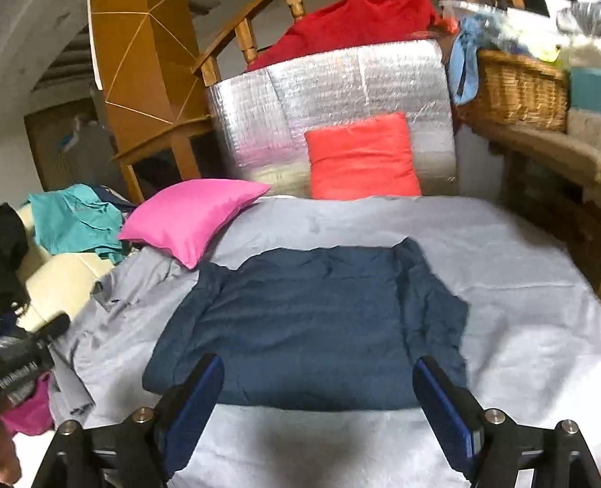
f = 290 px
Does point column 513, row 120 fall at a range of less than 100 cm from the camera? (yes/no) Yes
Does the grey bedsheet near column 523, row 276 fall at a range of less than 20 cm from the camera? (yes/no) No
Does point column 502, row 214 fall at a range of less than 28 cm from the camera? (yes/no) No
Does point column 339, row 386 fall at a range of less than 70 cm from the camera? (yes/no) Yes
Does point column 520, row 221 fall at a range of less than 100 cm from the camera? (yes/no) Yes
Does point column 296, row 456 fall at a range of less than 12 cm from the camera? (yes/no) No
